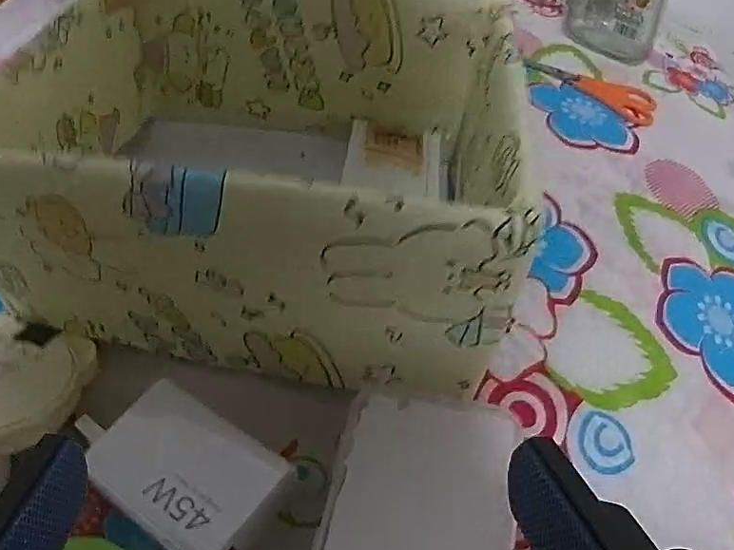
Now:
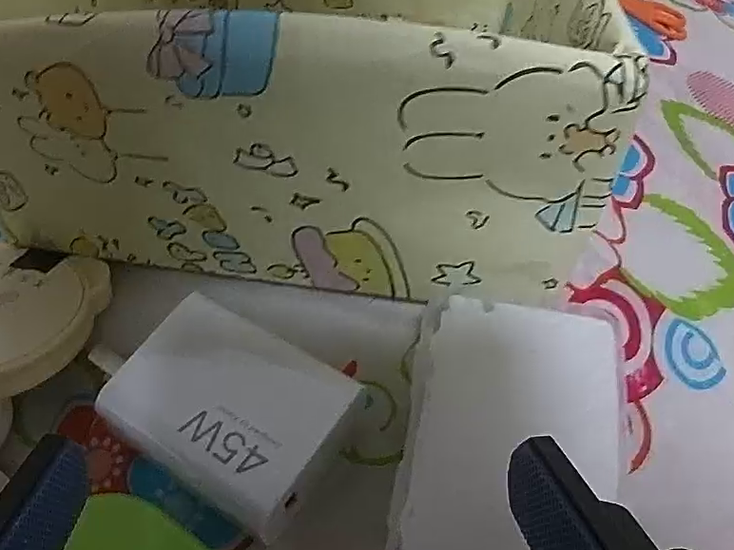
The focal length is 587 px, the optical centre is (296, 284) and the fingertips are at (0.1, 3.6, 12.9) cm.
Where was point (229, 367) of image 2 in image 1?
[187, 443]
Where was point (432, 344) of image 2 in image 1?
[352, 435]
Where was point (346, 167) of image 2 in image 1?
[282, 292]
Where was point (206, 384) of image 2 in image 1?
[167, 456]
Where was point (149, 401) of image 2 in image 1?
[122, 468]
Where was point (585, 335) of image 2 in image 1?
[484, 433]
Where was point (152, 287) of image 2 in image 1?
[131, 366]
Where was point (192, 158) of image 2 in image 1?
[160, 274]
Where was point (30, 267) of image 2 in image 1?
[30, 340]
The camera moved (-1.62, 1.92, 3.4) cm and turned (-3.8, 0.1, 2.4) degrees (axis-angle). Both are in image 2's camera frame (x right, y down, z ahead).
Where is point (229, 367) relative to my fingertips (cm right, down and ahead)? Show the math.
Same point in image 1: (187, 443)
Lens distortion: too large to triangulate
Depth ≈ 15.0 cm
Right of the camera = (x - centre x) × depth / focal length = (229 - 296) × 15.0 / 587 = -1.7 cm
Down from the camera = (y - centre y) × depth / focal length = (367 - 284) × 15.0 / 587 = 2.1 cm
From the fingertips = (right, down, depth) - fingertips = (-1.7, 2.1, 15.0) - (0.1, 3.6, 12.9) = (-1.8, -1.5, 2.1) cm
Would closing now pinch that exact spot? no
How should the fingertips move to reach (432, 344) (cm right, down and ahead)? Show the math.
Same point in image 1: (352, 435)
Lens distortion: small
Without the rotation = (352, 435) rotated by (3.8, -0.1, -2.4) degrees = (356, 392)
Shift in x = 356 - 432 = -76 px
Pixels from centre = 356 - 296 = 60 px
Depth = (focal length × move right - pixels from centre × move ahead) / shift = (587 × (-1.62) - 60 × 3.4) / (-76) = (-950.94 - 204) / (-76) = -1154.94 / (-76) = 15.2 cm
Right of the camera = (x - centre x) × depth / focal length = (432 - 296) × 15.2 / 587 = 3.5 cm
Down from the camera = (y - centre y) × depth / focal length = (344 - 284) × 15.2 / 587 = 1.6 cm
From the fingertips = (right, down, depth) - fingertips = (3.5, 1.6, 15.2) - (0.1, 3.6, 12.9) = (3.4, -2.0, 2.3) cm
Would closing now pinch that exact spot? no
